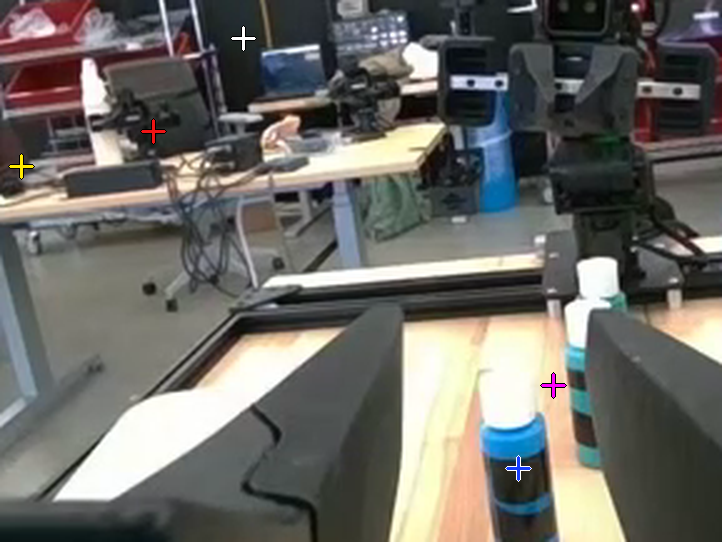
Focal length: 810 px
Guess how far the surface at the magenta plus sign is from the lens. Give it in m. ~0.61 m
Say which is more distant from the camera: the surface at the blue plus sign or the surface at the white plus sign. the surface at the white plus sign
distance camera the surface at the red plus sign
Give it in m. ~2.88 m
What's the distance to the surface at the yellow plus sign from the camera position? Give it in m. ~2.82 m
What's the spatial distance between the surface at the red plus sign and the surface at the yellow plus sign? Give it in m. ~0.45 m
